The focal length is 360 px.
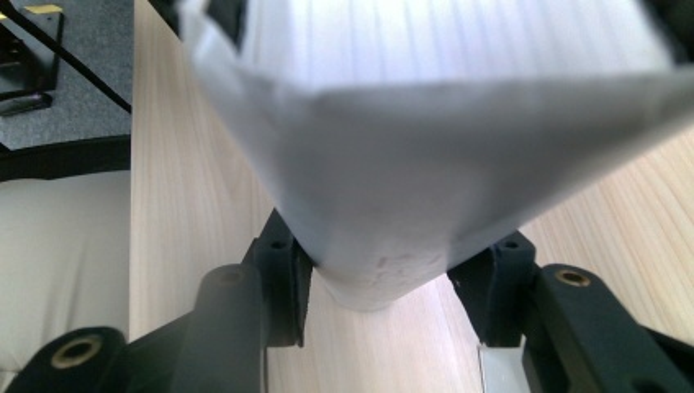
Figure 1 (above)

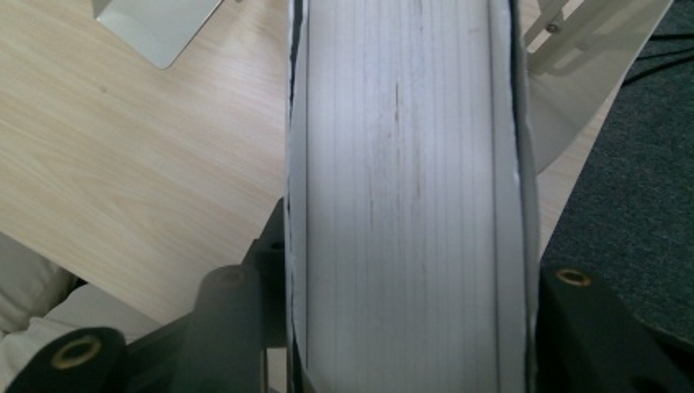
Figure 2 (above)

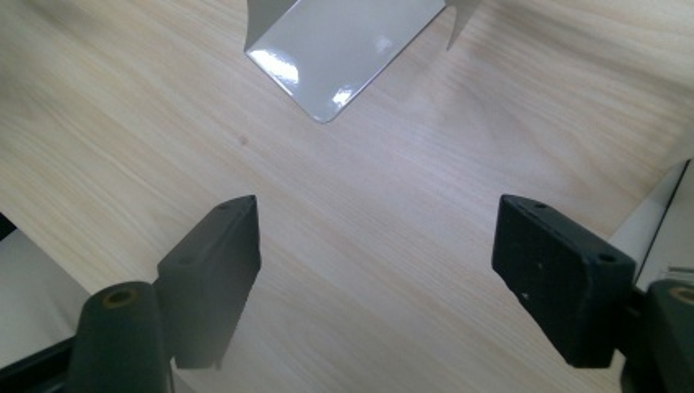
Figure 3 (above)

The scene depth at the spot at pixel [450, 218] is 8.6 inches.
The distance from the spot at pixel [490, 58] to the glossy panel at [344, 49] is 3.8 inches.
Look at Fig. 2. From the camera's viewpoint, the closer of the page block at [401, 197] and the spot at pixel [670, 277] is the page block at [401, 197].
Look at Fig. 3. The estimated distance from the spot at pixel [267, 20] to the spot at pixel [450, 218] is 7.5 inches.
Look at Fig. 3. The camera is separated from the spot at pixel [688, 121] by 8.1 inches.
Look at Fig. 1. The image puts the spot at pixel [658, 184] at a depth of 9.6 inches.
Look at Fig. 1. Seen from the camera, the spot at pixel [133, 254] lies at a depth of 9.1 inches.
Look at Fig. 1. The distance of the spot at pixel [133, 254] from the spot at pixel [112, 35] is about 48.8 inches.
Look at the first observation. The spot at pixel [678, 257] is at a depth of 9.0 inches.
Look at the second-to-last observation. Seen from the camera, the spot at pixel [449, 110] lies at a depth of 2.6 inches.
